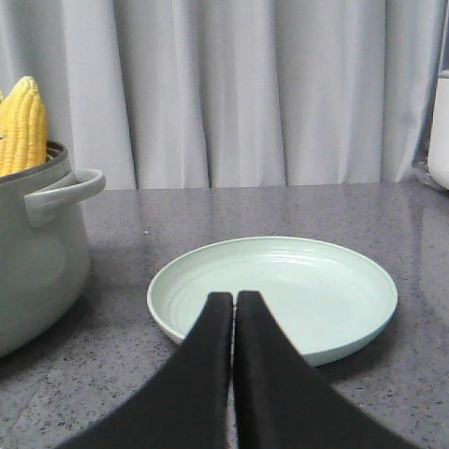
- If we only count the gripper's forward direction, how far is the green plate at x=311, y=282 from the fingertips in cm? A rough figure will do. Tell me briefly.
- 26 centimeters from the fingertips.
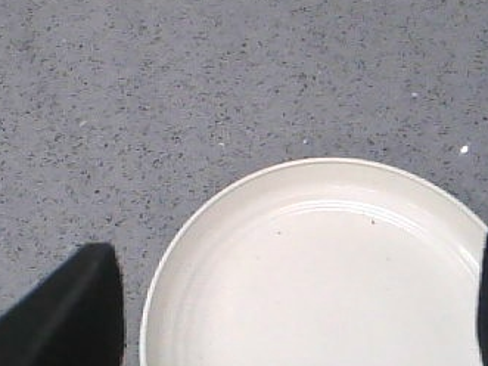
- If we only count the gripper's forward direction, how far is the white plate at x=330, y=340 from the fingertips in cm? A rough figure will do. Tell me briefly.
- 20 centimeters from the fingertips.
